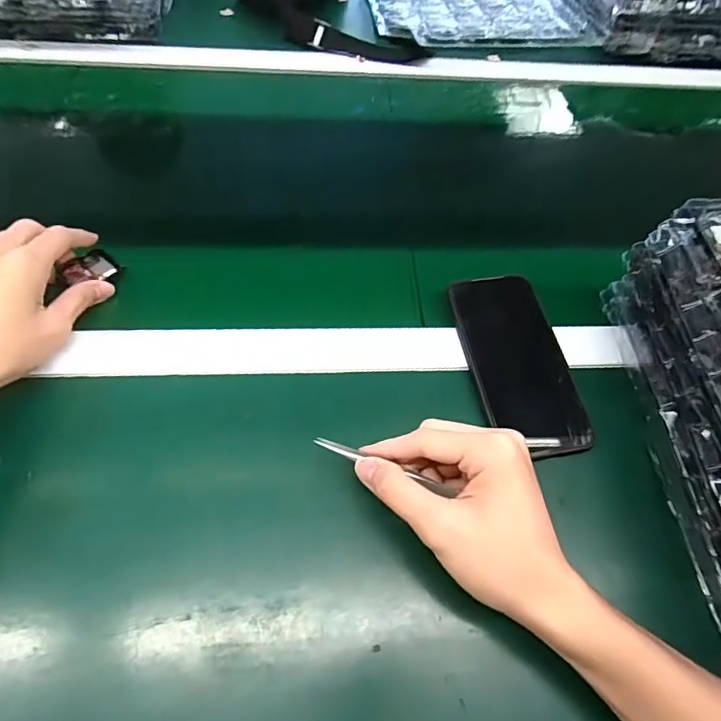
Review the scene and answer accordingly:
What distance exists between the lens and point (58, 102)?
2.291 ft

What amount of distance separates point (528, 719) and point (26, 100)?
88.5 cm

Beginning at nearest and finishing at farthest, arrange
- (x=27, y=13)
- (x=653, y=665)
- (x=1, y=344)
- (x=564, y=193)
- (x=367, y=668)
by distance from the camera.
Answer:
(x=653, y=665) < (x=367, y=668) < (x=1, y=344) < (x=27, y=13) < (x=564, y=193)

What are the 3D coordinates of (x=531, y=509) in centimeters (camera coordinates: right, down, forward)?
(9.6, 8.3, 28.4)

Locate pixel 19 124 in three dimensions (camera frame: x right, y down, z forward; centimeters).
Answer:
(-50.6, -35.2, 74.5)

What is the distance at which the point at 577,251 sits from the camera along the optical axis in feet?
3.707

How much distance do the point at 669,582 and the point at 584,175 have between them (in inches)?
34.91

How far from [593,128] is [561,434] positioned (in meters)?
0.659

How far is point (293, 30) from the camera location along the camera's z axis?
2.100 ft

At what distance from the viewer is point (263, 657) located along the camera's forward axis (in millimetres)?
302

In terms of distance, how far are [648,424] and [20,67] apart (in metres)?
0.860

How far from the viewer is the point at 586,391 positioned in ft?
1.382

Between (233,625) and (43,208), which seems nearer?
(233,625)

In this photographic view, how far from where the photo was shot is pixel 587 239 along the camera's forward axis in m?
1.099

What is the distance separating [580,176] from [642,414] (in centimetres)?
81.3

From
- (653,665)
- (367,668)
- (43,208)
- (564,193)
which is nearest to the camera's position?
(653,665)

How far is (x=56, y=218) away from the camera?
47.41 inches

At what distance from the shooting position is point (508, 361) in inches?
15.32

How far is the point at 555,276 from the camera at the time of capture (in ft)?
3.898

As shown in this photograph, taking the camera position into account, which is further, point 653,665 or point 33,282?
point 33,282

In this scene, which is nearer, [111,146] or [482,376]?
[482,376]

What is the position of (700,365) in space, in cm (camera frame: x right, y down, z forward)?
(21.9, 0.2, 31.9)

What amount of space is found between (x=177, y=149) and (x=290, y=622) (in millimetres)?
1176
